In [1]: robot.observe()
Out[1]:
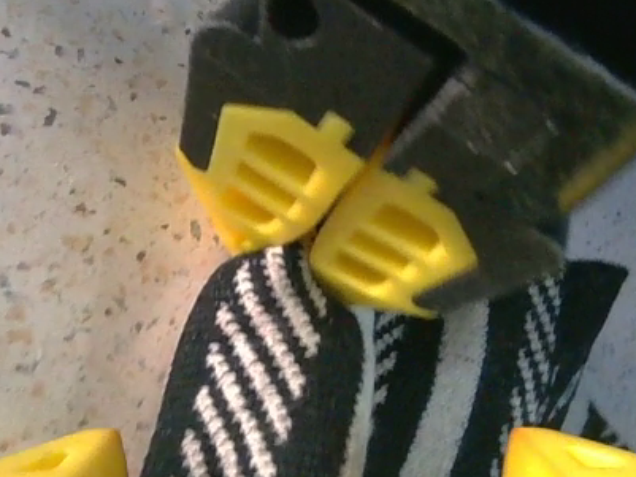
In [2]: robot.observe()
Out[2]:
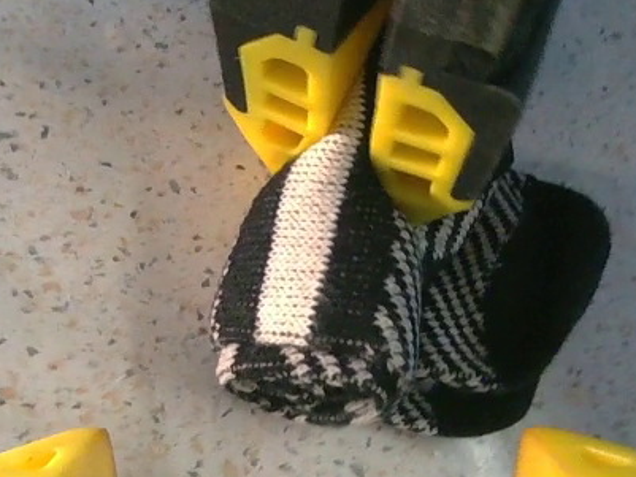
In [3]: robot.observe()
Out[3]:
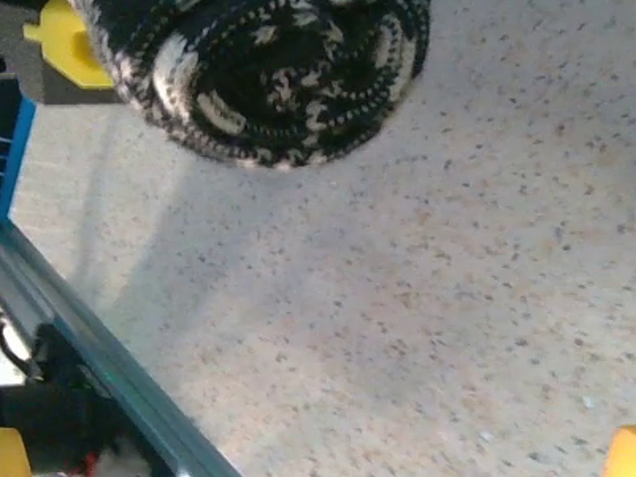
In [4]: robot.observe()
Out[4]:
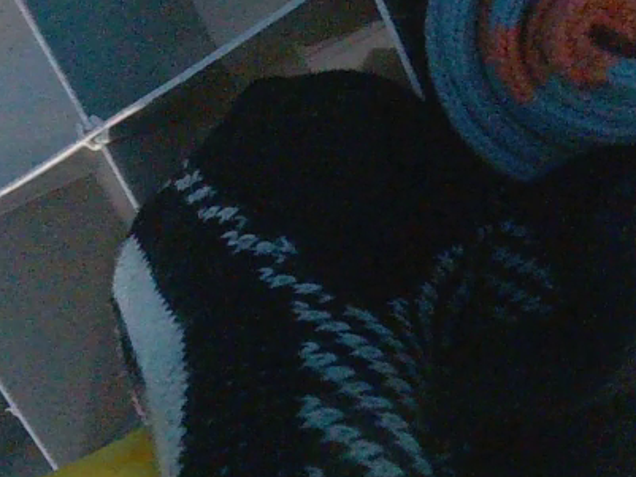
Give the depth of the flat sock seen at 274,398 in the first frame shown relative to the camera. roughly 104 mm
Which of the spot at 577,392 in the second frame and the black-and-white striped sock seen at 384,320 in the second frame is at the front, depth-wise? the black-and-white striped sock seen at 384,320 in the second frame
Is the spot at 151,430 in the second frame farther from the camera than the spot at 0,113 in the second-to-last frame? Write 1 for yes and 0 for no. 0
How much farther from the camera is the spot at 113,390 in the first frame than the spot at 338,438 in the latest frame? 63 mm
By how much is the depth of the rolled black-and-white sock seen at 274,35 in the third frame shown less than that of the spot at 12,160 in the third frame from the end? 74 mm
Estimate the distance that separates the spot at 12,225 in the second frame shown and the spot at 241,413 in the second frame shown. roughly 76 mm
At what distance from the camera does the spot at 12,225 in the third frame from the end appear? roughly 158 mm
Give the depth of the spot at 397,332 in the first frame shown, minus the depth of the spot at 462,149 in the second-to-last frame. -102 mm
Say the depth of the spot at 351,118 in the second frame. roughly 132 mm
